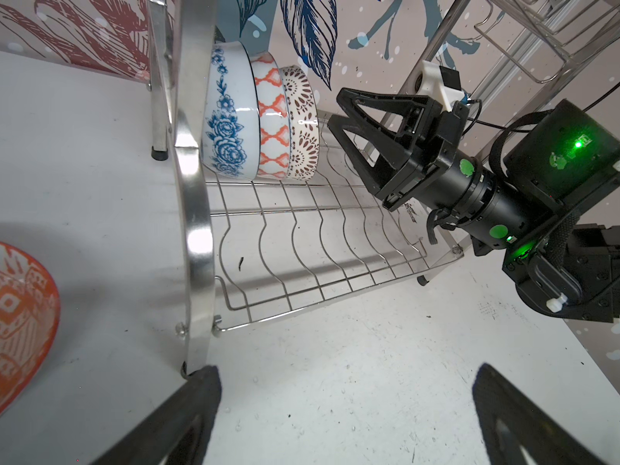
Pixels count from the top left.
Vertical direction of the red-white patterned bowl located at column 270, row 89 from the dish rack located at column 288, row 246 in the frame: up
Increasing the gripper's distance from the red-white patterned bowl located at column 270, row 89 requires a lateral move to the right.
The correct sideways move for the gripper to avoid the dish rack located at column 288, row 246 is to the right.
